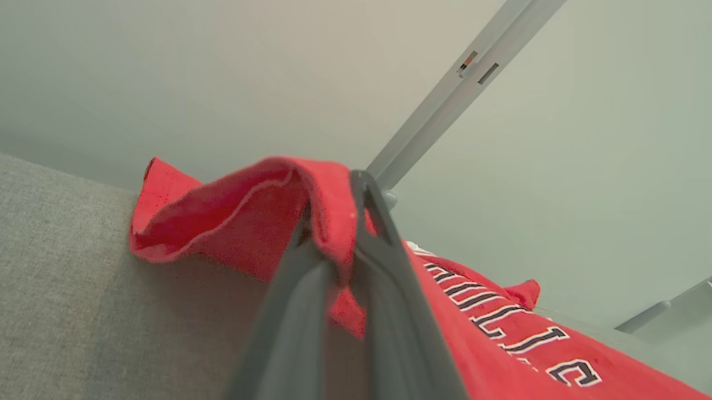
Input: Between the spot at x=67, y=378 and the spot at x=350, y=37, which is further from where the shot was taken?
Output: The spot at x=350, y=37.
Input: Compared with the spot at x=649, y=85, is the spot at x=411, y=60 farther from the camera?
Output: No.
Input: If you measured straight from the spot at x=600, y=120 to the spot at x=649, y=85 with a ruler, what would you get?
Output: 3.1 inches.
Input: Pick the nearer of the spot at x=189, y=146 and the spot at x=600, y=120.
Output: The spot at x=189, y=146.
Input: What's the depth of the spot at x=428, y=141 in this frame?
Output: 23.6 inches.
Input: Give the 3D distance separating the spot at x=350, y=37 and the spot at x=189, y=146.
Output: 10.0 inches.
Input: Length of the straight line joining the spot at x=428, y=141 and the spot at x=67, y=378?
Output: 20.1 inches.
